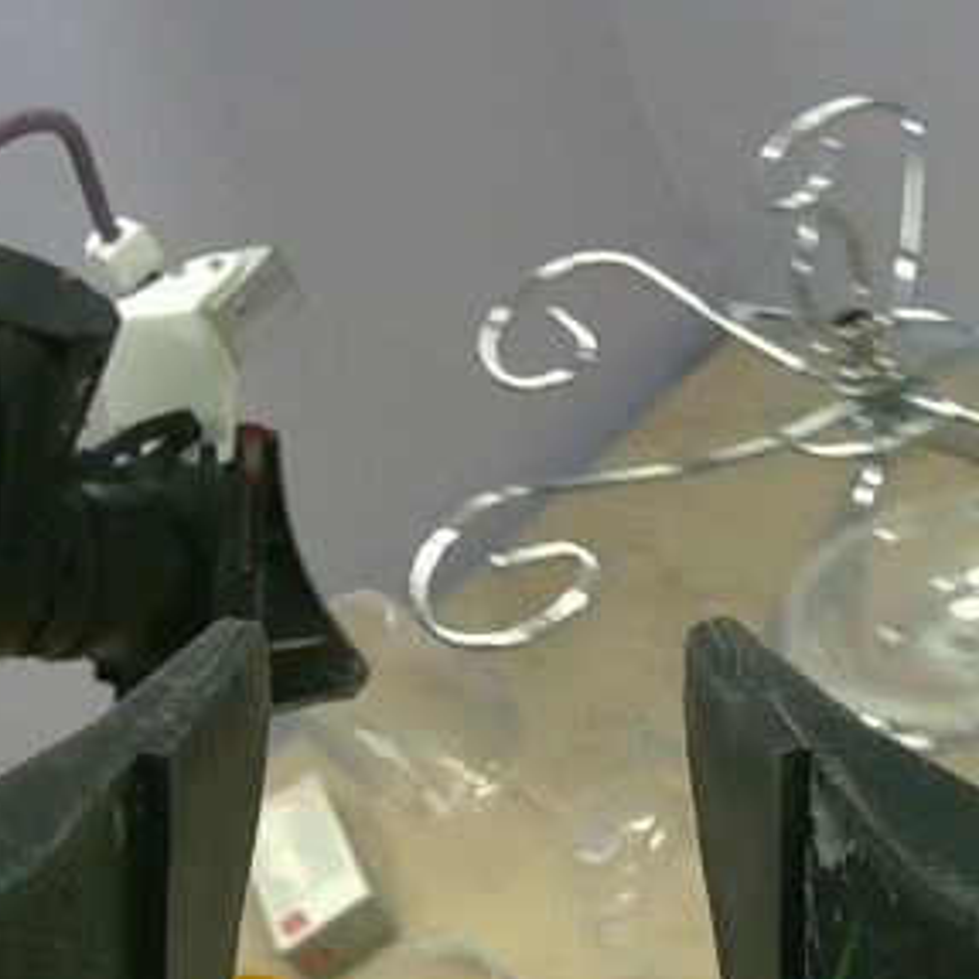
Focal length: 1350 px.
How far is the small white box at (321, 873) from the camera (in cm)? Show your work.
Physical size ~ 5.7 cm
Edge pixels: (261, 904), (355, 857)
Size in pixels = sqrt((355 - 261)**2 + (904 - 857)**2) = 105 px
Distance = focal length * physical size / size in pixels = 1350 * 5.7 / 105 = 73.3 cm
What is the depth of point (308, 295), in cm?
86.7
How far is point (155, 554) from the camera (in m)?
0.422
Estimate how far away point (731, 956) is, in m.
0.124
